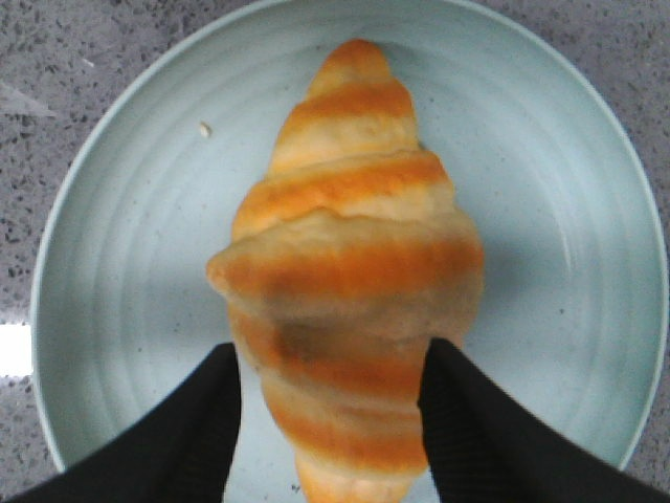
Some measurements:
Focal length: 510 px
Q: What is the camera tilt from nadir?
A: 13°.
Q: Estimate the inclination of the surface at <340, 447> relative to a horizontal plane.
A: 20°.
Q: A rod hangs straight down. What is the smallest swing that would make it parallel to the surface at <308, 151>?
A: 58°.
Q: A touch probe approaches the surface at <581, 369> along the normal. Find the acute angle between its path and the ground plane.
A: 58°.
